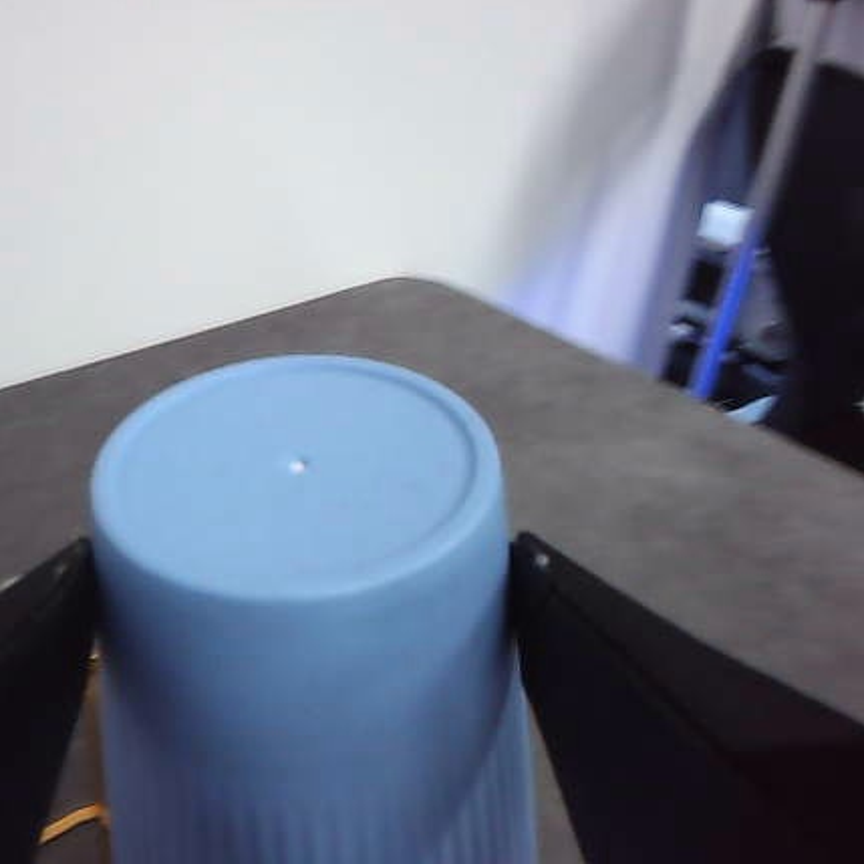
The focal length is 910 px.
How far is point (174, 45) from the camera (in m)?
0.67
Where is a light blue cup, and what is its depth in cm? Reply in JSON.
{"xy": [313, 683], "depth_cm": 10.5}
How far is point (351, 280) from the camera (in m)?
0.89
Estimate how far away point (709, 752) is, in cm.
8.0
